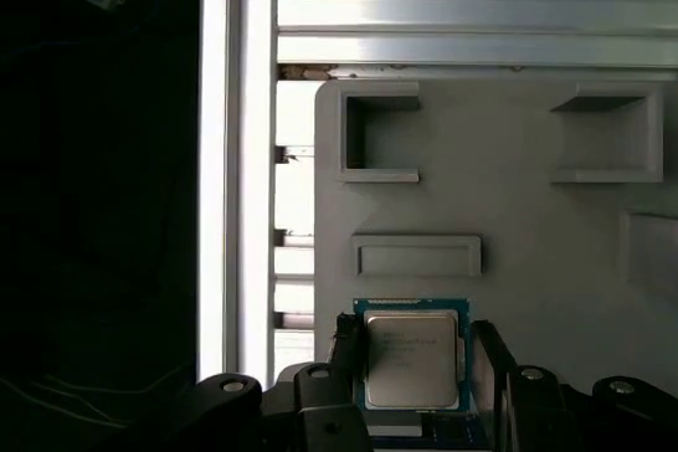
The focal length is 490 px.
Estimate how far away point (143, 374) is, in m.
1.095
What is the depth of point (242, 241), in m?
0.239
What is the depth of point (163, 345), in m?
1.091
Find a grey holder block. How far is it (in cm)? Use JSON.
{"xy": [379, 255], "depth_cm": 22.0}
